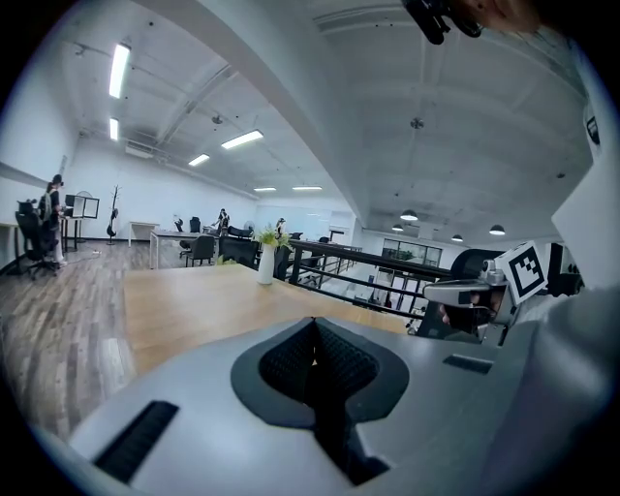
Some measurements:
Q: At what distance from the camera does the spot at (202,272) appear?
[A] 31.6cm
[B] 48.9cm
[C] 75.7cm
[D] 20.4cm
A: C
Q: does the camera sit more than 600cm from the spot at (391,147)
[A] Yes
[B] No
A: B
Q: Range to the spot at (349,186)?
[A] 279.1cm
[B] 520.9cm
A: A
